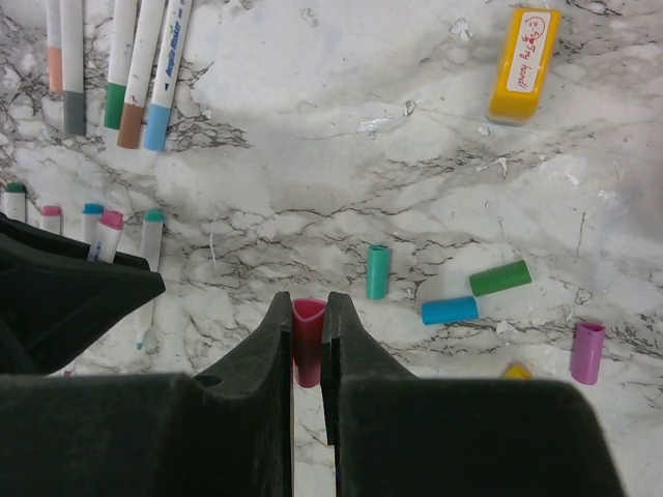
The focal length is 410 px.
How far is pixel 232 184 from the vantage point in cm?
26.9

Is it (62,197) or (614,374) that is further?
(62,197)

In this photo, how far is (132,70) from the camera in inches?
10.51

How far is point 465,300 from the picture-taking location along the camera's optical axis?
0.227 m

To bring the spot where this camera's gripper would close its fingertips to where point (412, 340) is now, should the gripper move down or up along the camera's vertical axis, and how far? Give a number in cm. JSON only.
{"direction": "down", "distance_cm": 3.6}

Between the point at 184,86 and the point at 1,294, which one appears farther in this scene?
the point at 184,86

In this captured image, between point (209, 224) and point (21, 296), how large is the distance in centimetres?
11.8

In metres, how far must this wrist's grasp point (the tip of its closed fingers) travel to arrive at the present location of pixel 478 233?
0.118

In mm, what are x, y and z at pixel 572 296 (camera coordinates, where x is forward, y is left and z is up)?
(214, -127, -24)

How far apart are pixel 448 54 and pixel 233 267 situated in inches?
7.31

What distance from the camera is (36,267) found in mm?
180

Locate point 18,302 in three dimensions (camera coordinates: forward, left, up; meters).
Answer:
(0.188, 0.147, -0.025)

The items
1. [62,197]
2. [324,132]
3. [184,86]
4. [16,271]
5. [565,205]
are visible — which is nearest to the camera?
[16,271]

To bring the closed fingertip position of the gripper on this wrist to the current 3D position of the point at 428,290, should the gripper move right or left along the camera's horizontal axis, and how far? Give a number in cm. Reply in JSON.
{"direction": "right", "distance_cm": 6.2}

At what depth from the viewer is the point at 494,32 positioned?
20.4 centimetres

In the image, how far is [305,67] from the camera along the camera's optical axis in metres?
0.239

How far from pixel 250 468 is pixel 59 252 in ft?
0.669

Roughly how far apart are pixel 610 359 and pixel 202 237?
258 mm

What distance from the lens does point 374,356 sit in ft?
0.285

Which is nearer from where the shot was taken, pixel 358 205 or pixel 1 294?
pixel 1 294

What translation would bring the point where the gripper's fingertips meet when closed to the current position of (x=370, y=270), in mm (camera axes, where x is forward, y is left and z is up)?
(90, -28, 6)

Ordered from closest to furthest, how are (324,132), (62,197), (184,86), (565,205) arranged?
(565,205)
(324,132)
(184,86)
(62,197)

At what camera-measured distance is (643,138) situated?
0.628ft

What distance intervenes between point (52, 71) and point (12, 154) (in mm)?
91

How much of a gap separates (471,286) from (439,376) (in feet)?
0.202

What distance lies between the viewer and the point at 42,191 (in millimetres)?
329

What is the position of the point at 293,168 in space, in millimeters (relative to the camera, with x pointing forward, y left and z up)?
(253, 25, 51)
